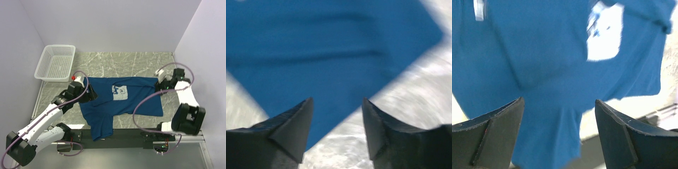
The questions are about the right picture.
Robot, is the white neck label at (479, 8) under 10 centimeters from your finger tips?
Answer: Nope
